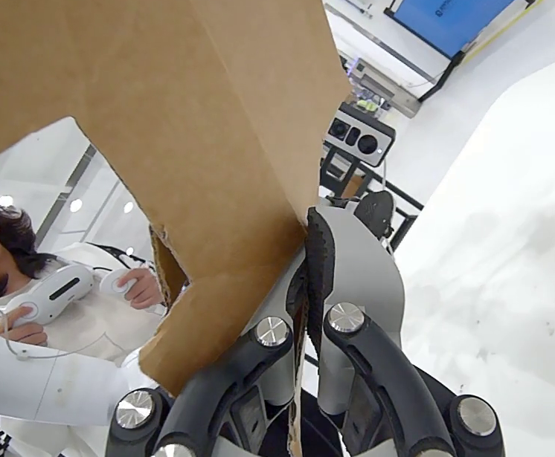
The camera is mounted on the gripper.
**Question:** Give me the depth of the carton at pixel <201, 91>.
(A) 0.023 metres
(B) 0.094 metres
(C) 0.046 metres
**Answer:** B

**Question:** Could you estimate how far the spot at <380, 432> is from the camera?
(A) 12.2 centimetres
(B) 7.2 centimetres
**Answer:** B

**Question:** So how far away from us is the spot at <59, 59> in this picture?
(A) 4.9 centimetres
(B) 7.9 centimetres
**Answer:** B

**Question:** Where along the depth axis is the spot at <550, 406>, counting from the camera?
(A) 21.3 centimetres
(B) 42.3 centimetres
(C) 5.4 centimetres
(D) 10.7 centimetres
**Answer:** A

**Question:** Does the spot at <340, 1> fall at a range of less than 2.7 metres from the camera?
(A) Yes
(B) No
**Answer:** B

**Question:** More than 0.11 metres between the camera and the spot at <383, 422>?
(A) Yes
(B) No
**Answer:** B

